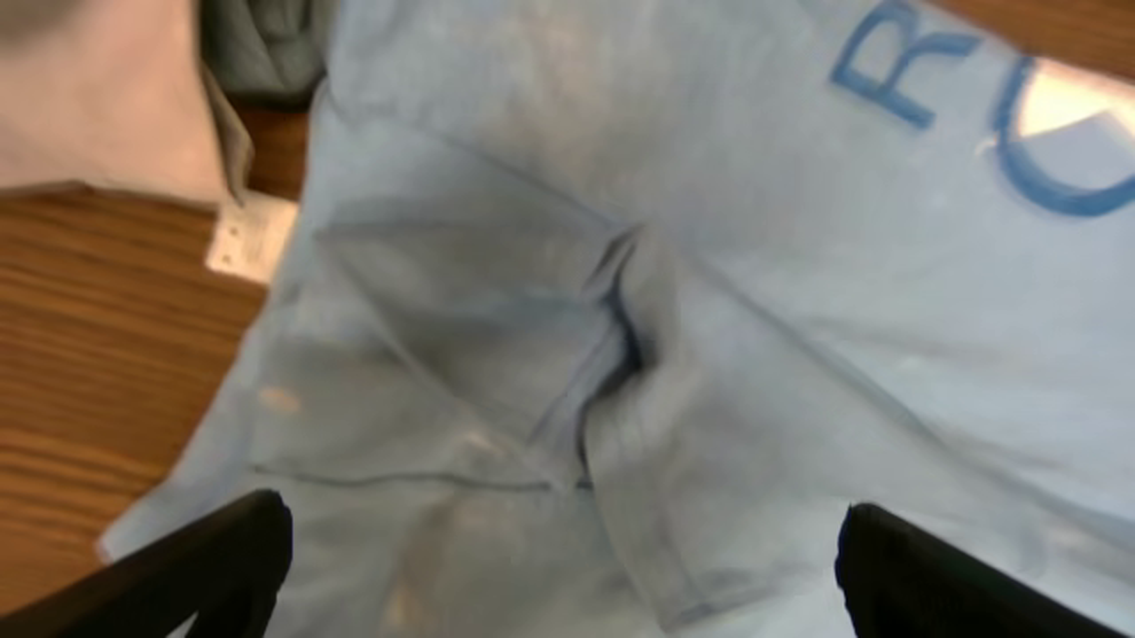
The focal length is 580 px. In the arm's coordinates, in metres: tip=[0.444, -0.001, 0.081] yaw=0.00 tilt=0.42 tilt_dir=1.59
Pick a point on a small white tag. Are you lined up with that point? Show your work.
Small white tag: at (254, 222)
Going straight down, the gripper lands at: (568, 420)
Offset right in the image ≈ -0.098 m
Offset up in the image ≈ 0.061 m
Image right, in the arm's axes = (cos(yaw), sin(yaw)) = (cos(0.00), sin(0.00)) = (1.000, 0.000)
Image up, in the arm's axes = (-sin(yaw), cos(yaw)) = (0.000, 1.000)
Move = offset right · image right + offset up · image up = -0.098 · (1.000, 0.000) + 0.061 · (0.000, 1.000) = (-0.098, 0.061) m
Target = tip + move = (0.444, -0.001) + (-0.098, 0.061) = (0.346, 0.060) m
Length of the move = √((-0.098)² + 0.061²) = 0.115 m
Lined up (within 0.02 m)? 0.115 ≥ 0.02, so no
